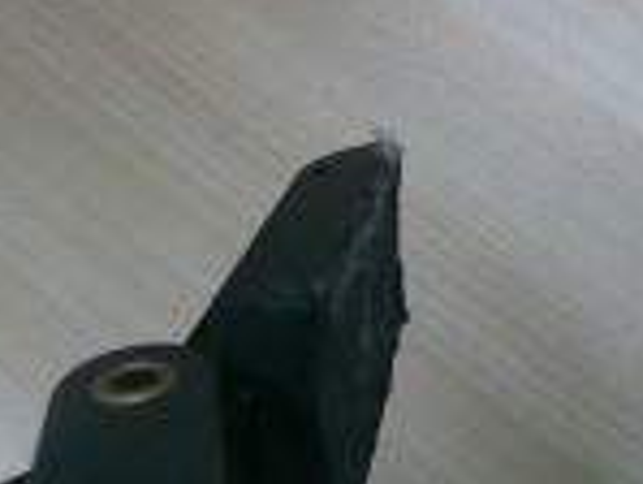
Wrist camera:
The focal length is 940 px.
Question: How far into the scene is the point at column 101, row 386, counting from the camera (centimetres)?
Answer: 7.3 cm

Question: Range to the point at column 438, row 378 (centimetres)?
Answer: 14.9 cm

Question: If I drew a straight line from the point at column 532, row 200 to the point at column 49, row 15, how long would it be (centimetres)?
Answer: 8.9 cm

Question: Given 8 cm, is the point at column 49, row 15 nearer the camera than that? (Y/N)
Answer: N

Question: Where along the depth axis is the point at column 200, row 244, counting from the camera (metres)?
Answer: 0.158 m

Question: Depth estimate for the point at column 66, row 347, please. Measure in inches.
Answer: 6.1 in

